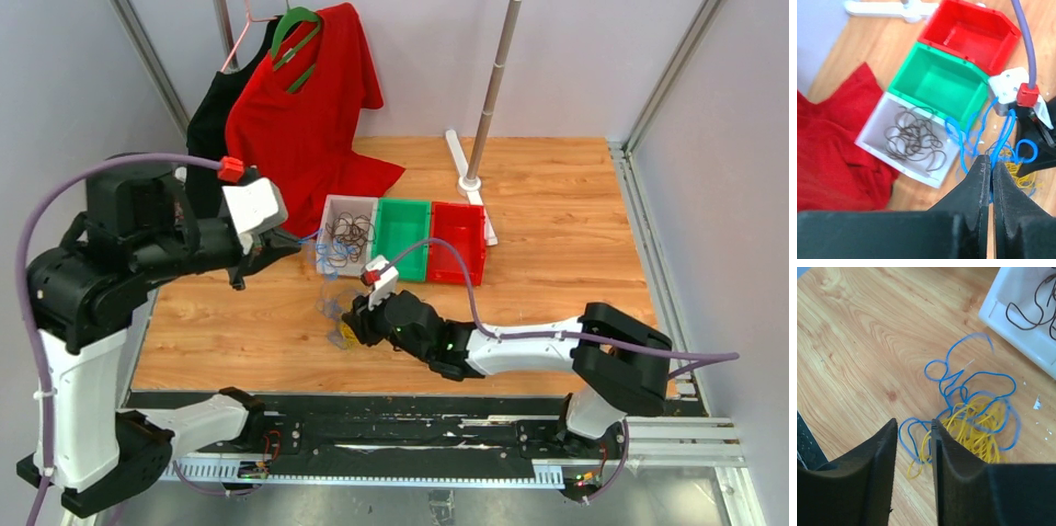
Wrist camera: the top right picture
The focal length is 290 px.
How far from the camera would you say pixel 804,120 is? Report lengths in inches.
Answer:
~27.7 in
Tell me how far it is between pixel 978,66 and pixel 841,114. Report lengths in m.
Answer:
~0.331 m
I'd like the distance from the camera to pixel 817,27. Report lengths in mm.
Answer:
~780 mm
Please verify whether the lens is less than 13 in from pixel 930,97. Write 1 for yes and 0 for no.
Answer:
0
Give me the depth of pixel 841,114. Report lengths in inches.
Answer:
~28.0 in
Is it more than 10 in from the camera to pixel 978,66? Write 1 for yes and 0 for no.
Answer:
1
